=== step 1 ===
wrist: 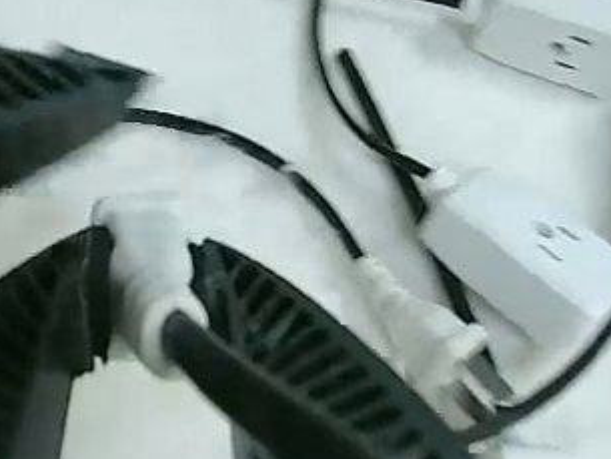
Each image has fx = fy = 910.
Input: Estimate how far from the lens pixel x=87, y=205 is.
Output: 10.6 in
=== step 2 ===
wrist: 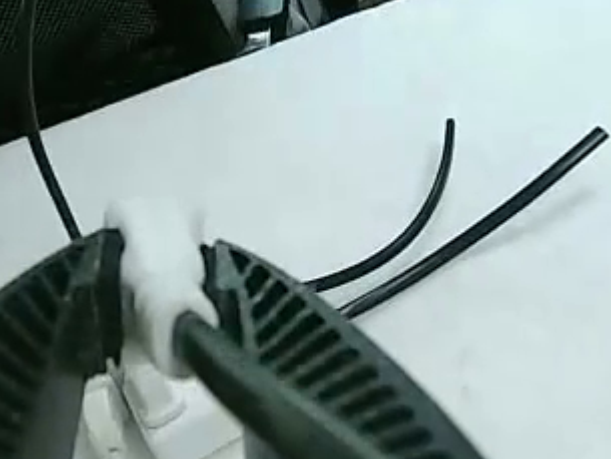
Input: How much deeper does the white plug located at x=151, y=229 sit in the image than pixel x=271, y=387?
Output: 1.5 in
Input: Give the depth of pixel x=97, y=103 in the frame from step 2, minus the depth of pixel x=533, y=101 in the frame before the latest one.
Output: 13.5 in
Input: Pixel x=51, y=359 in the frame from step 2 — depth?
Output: 4.2 in
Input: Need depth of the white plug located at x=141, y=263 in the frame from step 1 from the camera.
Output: 5.0 in
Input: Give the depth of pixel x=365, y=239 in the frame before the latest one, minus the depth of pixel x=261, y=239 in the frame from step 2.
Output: -3.2 in
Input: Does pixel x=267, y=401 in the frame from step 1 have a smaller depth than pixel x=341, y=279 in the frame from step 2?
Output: yep
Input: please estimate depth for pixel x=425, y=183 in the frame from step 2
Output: 13.9 in
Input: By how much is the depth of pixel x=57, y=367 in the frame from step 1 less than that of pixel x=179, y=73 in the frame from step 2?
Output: 21.2 in
